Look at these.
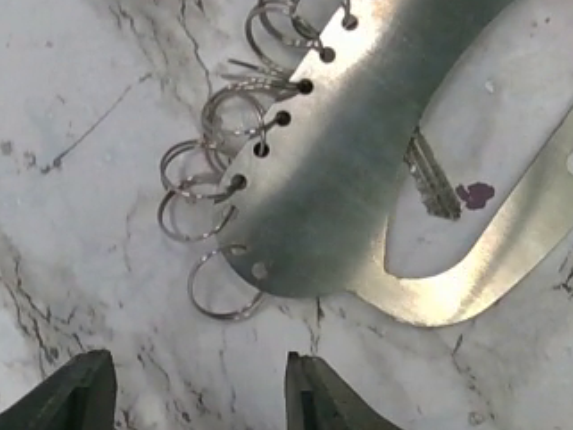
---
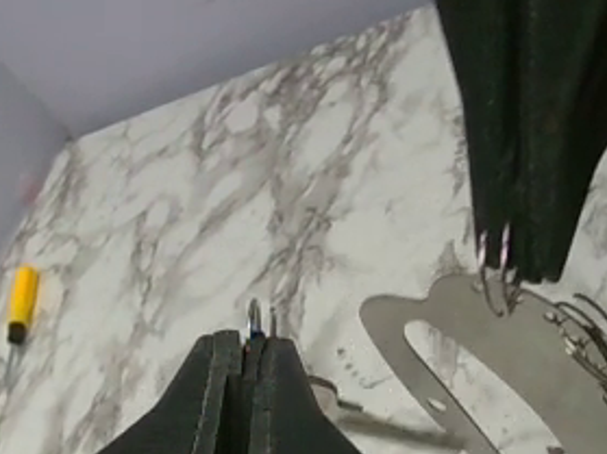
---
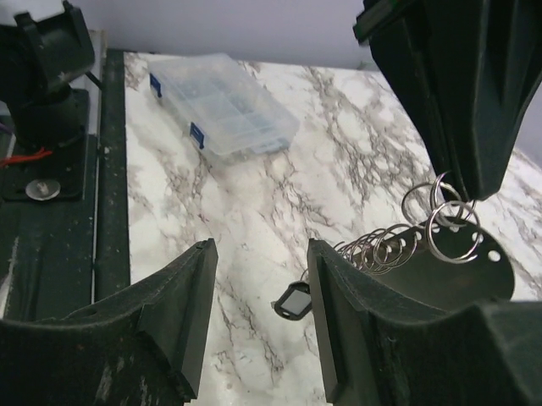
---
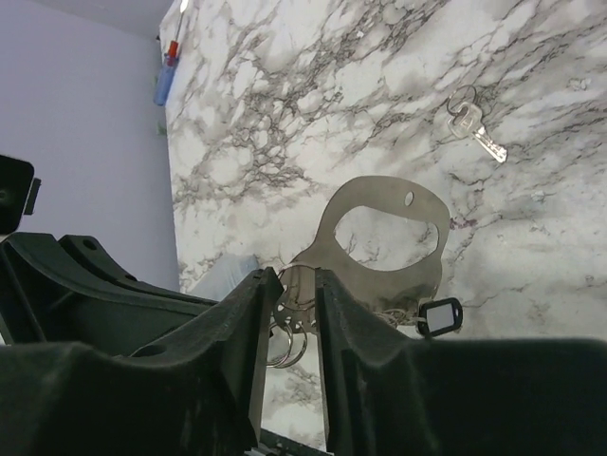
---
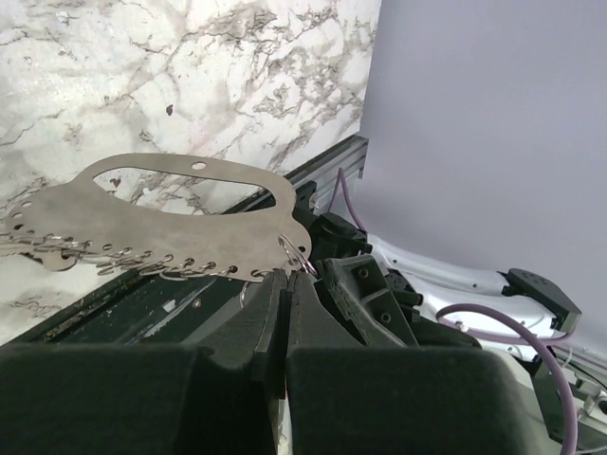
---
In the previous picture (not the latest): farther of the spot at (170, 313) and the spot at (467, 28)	The spot at (467, 28)
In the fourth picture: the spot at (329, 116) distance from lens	37.5 centimeters
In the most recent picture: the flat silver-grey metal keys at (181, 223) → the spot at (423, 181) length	64.9 centimeters
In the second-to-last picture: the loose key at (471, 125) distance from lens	26.5 centimeters
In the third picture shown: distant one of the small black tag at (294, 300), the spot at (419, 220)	The spot at (419, 220)
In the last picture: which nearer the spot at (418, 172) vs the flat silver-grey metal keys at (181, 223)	The flat silver-grey metal keys at (181, 223)
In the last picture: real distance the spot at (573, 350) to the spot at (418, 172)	46.5 centimeters
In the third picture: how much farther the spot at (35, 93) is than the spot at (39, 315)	4.3 centimeters
